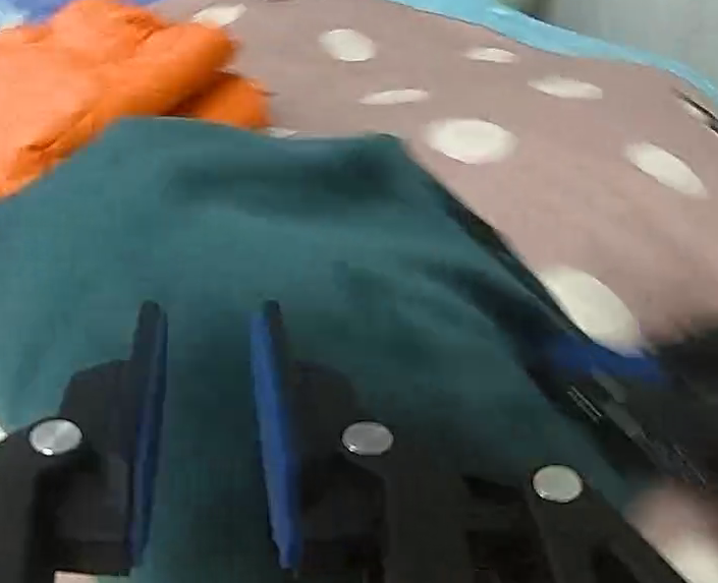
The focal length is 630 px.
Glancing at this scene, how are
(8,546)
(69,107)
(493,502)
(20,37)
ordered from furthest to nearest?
1. (20,37)
2. (69,107)
3. (493,502)
4. (8,546)

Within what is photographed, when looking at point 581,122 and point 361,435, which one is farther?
point 581,122

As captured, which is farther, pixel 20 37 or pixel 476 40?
pixel 476 40

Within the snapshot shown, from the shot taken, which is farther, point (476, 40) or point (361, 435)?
point (476, 40)

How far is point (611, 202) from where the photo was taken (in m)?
0.42

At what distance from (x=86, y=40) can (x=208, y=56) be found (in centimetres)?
11.4

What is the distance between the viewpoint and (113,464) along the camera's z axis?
75 mm

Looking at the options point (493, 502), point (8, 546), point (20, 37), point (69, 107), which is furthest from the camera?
point (20, 37)

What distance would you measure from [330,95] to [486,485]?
0.63m

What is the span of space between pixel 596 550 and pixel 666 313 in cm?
32.4

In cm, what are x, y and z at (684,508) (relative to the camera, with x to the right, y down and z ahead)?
(11.1, 7.5, 18.0)

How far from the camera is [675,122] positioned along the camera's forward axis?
0.55 meters

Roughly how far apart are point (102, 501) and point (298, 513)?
0.078 feet

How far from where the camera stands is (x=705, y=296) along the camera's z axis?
36.3cm

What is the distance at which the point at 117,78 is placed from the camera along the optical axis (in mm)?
389

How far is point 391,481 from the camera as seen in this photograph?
0.08 metres

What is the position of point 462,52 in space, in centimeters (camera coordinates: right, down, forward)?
(14.3, -29.7, 76.1)

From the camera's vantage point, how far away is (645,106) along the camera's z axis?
0.57 metres

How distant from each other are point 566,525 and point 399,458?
0.94 inches

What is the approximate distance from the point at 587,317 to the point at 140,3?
95.3 centimetres

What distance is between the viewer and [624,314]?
350mm

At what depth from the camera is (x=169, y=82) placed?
1.341 ft

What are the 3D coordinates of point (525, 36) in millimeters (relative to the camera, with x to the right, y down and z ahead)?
(253, -348, 829)
